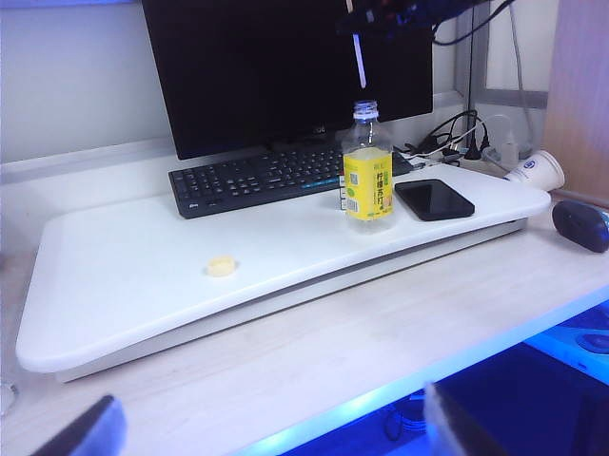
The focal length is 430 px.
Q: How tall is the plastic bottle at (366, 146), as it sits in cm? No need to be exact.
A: Its top is 17 cm up.
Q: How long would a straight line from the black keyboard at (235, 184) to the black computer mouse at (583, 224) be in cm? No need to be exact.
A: Estimated: 55 cm.
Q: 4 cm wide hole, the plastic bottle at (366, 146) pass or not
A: no
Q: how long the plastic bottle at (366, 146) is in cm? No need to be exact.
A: Around 17 cm, longest side.
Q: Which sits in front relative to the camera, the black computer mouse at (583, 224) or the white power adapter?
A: The black computer mouse is closest.
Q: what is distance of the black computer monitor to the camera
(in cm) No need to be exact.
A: About 75 cm from the camera.
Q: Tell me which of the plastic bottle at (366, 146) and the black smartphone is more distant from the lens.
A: The black smartphone is further away.
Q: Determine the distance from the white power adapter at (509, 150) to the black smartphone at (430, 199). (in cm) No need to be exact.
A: About 34 cm.
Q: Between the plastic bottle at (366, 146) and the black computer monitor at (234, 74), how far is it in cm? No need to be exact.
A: Approximately 33 cm.
